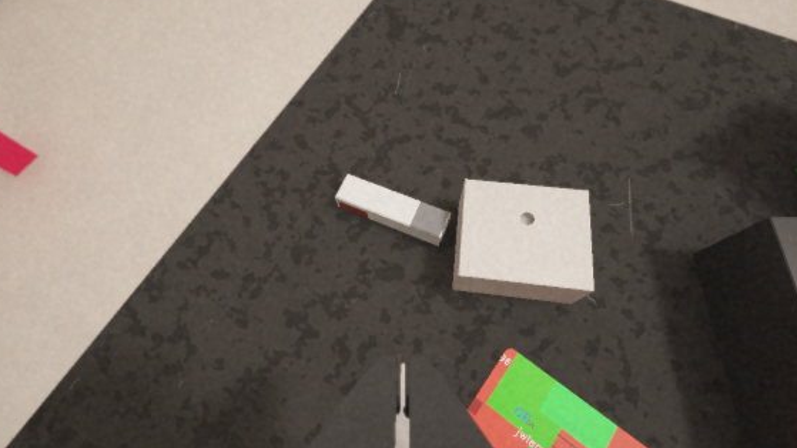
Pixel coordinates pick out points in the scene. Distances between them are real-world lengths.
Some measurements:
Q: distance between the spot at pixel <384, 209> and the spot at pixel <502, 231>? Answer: ~64 mm.
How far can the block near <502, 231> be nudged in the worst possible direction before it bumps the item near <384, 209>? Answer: ~5 mm.
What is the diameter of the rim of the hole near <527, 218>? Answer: ~7 mm.
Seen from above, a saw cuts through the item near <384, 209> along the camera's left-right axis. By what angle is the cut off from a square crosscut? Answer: ~62 degrees.
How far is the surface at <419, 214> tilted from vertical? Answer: ~90 degrees.
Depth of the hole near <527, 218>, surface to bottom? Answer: ~4 mm.
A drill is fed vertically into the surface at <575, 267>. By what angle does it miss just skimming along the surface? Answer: ~90 degrees.
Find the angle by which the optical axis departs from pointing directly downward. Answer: ~22 degrees.
